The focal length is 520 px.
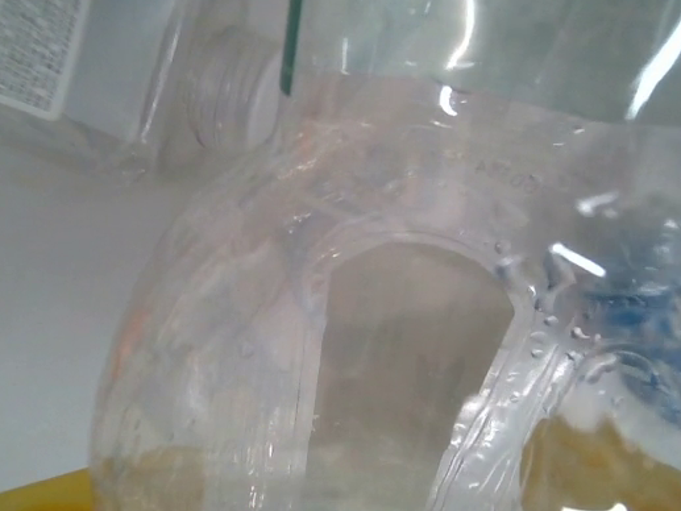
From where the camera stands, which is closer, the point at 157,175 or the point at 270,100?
the point at 270,100

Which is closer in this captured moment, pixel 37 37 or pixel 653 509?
pixel 653 509

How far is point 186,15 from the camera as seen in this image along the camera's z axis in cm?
16.0

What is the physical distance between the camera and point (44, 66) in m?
0.155

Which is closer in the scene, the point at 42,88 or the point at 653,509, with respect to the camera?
the point at 653,509

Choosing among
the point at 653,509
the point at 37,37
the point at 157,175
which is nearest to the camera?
the point at 653,509

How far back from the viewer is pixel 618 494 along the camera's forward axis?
2.72 inches

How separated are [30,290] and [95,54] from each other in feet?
0.366

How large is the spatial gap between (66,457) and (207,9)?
0.194 meters

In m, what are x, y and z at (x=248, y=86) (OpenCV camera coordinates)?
(-0.029, -0.053, 0.165)

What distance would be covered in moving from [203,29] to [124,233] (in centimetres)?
8.9

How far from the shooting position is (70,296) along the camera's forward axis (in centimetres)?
21.4

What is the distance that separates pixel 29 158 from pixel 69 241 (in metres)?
0.036

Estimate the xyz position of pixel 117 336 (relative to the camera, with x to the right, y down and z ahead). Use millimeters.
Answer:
(-92, 34, 214)

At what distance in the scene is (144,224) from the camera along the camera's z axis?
208 millimetres

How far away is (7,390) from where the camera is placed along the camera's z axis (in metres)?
0.222

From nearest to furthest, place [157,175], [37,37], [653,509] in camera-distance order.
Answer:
[653,509]
[37,37]
[157,175]

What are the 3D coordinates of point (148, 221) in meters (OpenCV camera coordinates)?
(-0.077, -0.013, 0.208)

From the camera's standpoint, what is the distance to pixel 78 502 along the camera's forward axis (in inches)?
2.77

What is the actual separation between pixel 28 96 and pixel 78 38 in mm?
23

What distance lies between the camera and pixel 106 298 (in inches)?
8.39

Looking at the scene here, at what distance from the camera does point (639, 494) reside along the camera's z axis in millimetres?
69

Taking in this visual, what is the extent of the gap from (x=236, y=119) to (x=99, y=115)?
0.041m
